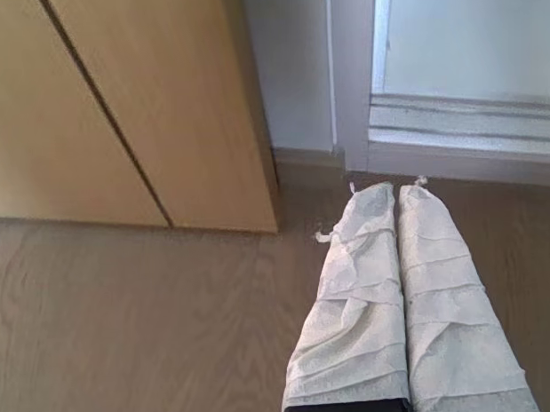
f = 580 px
How far from the camera would you say the spot at column 497, row 251 is?
about 81.5 centimeters
What depth would a depth sensor at the camera report for the spot at column 393, row 60?
about 92.4 centimeters
Distance of the spot at column 394, row 88 from camera < 60 centimeters?
nope
Depth comparison between the spot at column 516, row 245 and the spot at column 132, row 88: which is farther?
the spot at column 516, row 245
In this picture, how far from the camera is the spot at column 385, row 134?
about 86.0 centimeters
How far into the scene is the spot at column 491, row 61, counting from the camera?
about 89.9 centimeters
So how far is the spot at column 516, row 245 from the spot at column 491, row 61?
about 30.0 centimeters
